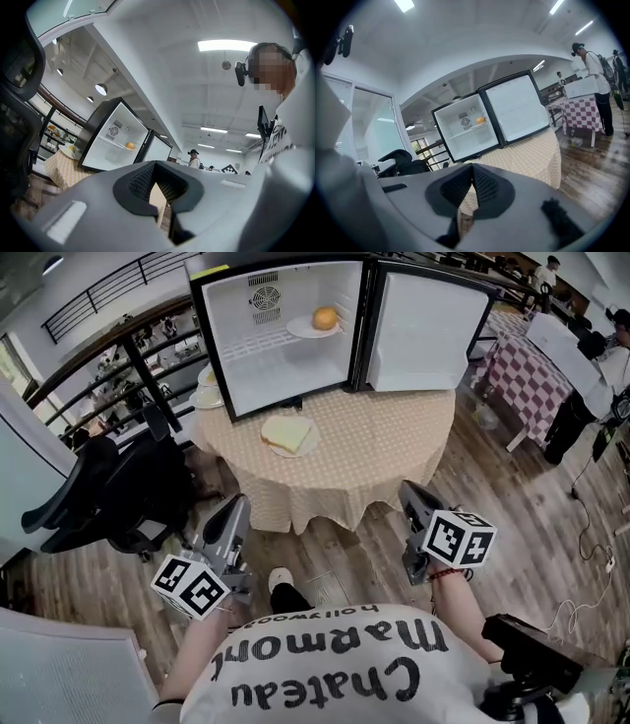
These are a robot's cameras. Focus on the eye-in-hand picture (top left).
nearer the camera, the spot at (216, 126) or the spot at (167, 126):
The spot at (167, 126)
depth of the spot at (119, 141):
0.7 m
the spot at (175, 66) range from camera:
2.1 m
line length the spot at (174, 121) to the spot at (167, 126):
0.6 m
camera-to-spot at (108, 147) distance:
0.6 m
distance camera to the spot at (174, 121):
3.3 m
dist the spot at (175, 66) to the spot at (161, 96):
1.2 m
